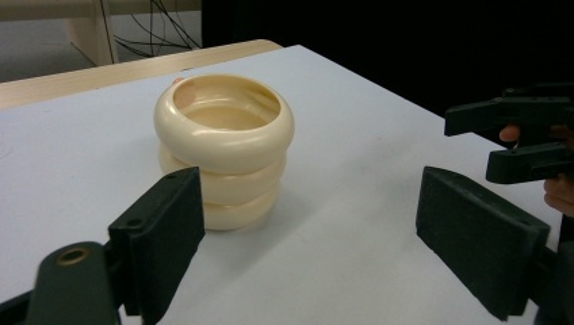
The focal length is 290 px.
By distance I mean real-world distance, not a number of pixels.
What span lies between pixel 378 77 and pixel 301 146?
2.403ft

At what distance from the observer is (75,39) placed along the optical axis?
1802 mm

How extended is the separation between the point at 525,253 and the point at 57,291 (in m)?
0.093

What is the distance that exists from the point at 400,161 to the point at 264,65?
0.288 meters

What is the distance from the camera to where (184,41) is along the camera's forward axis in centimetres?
184.0

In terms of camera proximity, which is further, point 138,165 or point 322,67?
point 322,67

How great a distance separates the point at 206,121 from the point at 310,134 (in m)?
0.158

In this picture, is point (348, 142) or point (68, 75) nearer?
point (348, 142)

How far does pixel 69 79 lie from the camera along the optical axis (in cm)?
41.1

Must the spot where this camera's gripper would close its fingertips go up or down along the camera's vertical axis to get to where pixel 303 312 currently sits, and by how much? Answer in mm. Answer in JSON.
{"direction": "down", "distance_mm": 100}

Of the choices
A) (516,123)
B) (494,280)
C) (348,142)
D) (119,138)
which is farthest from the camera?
(348,142)

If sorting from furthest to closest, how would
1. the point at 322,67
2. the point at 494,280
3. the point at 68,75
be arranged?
the point at 322,67
the point at 68,75
the point at 494,280

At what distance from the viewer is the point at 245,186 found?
0.211 metres

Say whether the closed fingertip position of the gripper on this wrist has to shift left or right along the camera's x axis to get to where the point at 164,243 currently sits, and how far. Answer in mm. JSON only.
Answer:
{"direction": "left", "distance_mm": 39}

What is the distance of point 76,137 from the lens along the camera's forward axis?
297 millimetres

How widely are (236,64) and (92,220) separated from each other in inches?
13.64

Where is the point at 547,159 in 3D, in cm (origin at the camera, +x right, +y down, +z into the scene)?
(16.3, -0.2, 18.2)

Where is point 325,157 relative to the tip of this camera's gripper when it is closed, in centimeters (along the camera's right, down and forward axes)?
(3.6, -1.3, 23.9)

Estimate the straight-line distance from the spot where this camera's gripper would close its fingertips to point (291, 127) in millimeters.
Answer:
111

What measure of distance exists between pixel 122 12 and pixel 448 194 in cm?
183.9

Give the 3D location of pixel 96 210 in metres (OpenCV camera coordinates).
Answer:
(-0.156, 0.039, 0.240)

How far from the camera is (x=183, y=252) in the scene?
8.1 centimetres

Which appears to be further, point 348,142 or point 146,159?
point 348,142

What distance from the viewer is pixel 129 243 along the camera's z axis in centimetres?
6.2

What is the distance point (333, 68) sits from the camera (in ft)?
1.871

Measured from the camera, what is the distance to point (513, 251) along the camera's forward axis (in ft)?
0.217

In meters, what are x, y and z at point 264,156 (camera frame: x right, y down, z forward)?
(-0.015, -0.004, 0.197)
